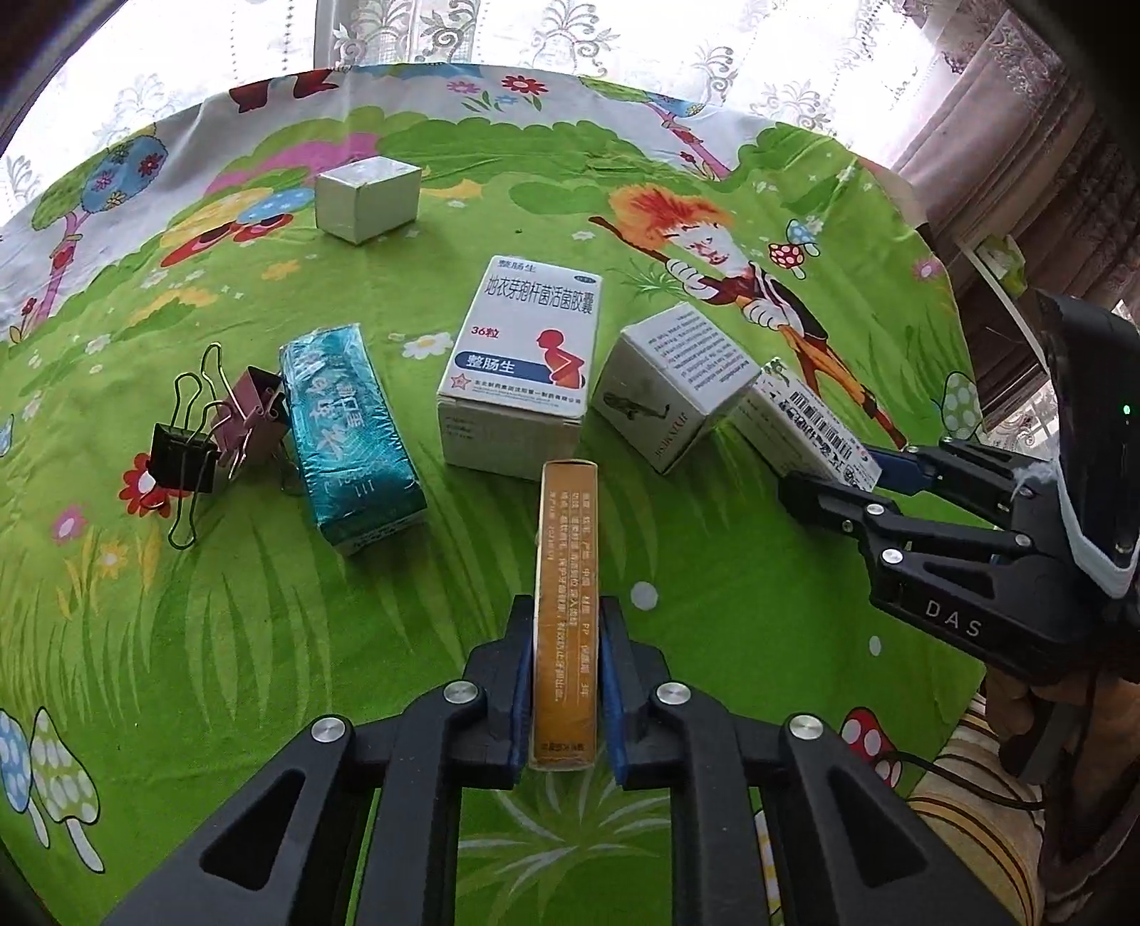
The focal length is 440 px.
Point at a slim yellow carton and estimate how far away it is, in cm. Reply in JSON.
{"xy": [563, 737], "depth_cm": 8.9}
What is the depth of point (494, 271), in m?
0.134
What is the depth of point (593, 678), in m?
0.095
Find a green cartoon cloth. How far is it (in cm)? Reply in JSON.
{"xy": [215, 692], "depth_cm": 9.3}
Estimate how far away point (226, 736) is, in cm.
8.9
